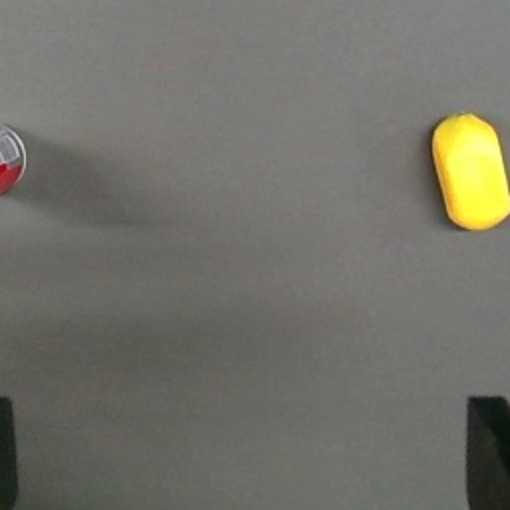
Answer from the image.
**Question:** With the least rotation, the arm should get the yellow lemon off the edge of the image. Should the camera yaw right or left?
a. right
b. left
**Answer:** b.

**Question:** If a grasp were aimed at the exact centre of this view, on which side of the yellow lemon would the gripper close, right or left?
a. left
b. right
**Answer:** a.

